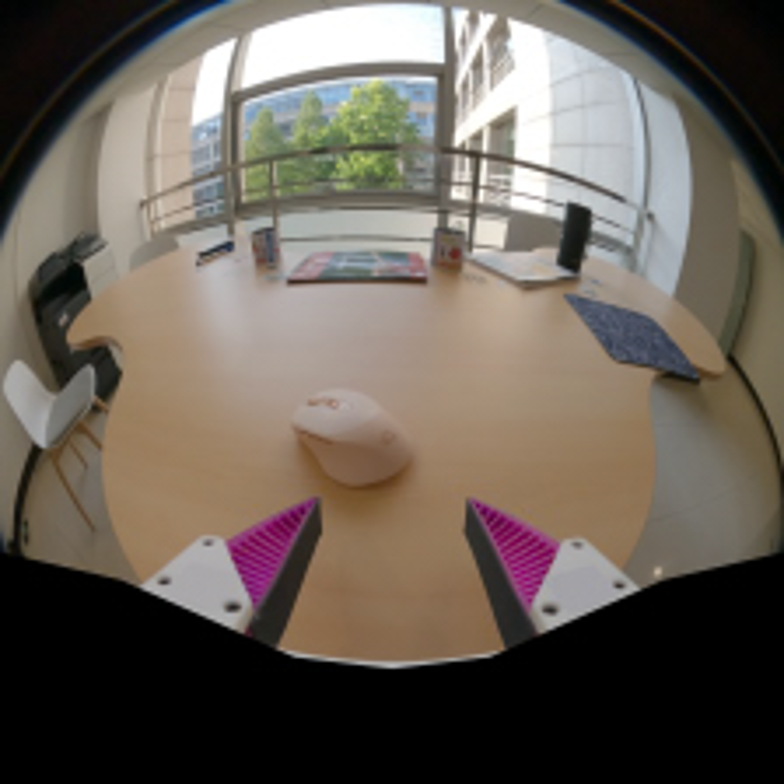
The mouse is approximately 6.4 centimetres in width.
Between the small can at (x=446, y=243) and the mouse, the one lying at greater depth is the small can.
